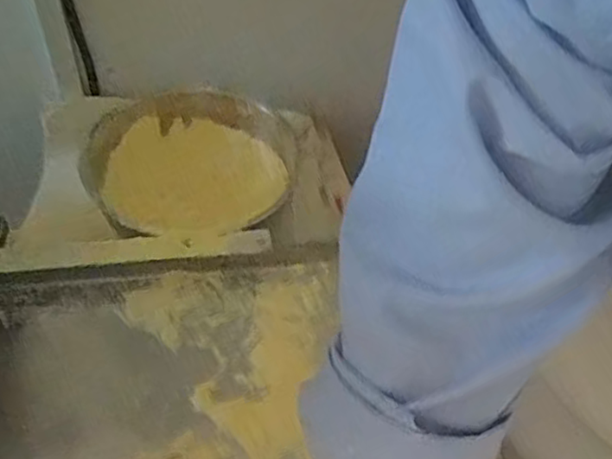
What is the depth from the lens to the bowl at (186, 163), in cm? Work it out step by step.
Opposite edges: (79, 163), (294, 163)
True size parallel to the image plane ≈ 26.4 cm
Apparent size = 294 − 79 = 215 px
Focal length ≈ 680 px
Distance = focal length × true size ÷ apparent size = 680 × 26.4 ÷ 215 = 83.5 cm
